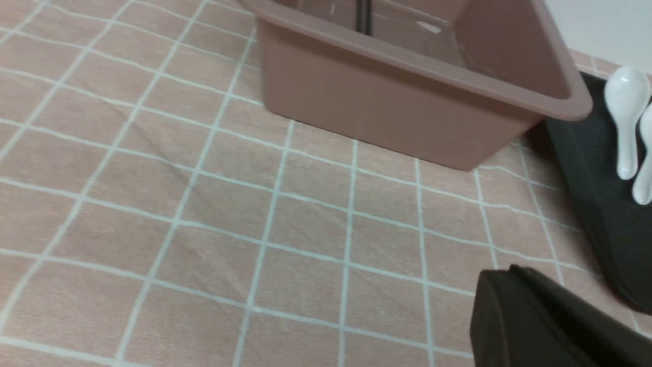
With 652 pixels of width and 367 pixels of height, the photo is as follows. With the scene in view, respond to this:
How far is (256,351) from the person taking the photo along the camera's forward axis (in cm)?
21.1

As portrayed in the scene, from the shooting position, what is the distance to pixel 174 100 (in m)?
0.305

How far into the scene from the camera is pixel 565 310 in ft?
0.315

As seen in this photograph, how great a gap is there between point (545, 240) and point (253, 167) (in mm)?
207

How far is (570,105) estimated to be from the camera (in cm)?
27.3

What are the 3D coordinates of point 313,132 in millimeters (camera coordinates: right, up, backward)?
(-11, 40, -326)

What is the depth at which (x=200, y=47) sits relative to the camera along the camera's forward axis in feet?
1.160

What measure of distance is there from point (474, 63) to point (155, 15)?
11.12 inches

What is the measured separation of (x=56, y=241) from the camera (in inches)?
8.56

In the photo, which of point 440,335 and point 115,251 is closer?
point 115,251

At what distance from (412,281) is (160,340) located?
0.137 metres

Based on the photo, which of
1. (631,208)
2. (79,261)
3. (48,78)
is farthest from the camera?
(631,208)

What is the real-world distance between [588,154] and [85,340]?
41.0cm

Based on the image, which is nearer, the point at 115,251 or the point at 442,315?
the point at 115,251

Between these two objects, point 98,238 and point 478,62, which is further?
point 478,62

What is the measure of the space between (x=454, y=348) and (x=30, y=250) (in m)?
0.212

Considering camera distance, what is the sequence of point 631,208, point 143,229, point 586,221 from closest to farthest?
point 143,229, point 586,221, point 631,208

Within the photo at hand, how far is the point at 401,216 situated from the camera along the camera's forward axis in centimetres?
29.6

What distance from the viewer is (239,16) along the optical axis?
0.400 metres

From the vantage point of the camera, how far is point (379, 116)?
30.6 cm

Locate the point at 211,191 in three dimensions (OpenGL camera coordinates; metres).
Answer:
(-0.067, -0.002, -0.264)

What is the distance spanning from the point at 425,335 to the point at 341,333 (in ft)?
0.154

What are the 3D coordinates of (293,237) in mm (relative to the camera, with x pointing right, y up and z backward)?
(-20, -27, -259)
